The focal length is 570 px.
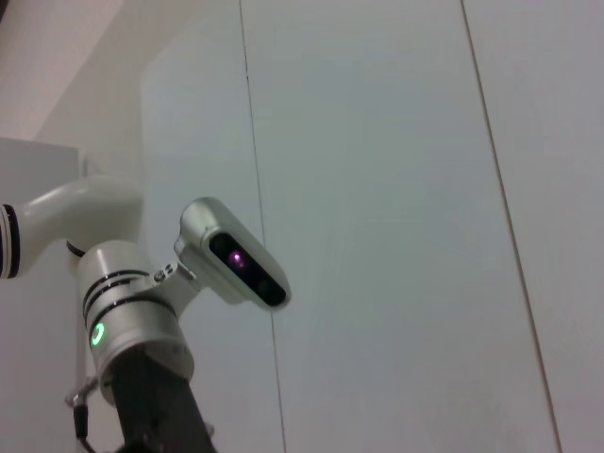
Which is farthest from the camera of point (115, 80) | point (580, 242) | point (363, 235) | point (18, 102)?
point (18, 102)

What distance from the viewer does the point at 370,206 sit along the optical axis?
1.945ft

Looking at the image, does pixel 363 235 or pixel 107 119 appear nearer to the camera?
pixel 363 235

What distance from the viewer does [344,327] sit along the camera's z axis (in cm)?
60.6

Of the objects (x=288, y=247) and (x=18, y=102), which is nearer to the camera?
(x=288, y=247)

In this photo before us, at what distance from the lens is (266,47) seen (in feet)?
2.44

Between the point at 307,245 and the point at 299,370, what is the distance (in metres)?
0.14

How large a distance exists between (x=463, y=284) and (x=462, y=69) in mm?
196

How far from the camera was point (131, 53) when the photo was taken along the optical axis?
1029 mm

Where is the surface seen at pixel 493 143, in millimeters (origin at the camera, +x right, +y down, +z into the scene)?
(162, -74, 502)

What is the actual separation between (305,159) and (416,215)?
0.580 ft

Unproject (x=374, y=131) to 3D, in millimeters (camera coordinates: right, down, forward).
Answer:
(69, -101, 598)

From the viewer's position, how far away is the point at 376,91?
0.60 meters

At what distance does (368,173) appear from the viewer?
0.60 meters

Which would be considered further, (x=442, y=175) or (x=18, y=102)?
(x=18, y=102)

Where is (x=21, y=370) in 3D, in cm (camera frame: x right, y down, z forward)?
(-55.1, 27.3, 110.8)

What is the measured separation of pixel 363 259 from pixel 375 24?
24.9cm

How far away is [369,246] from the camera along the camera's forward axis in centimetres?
59.0

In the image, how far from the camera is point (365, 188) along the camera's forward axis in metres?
0.60

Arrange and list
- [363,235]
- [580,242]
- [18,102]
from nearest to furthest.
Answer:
[580,242], [363,235], [18,102]

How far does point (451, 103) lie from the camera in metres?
0.53

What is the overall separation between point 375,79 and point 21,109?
1198 mm

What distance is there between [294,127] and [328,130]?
59 mm
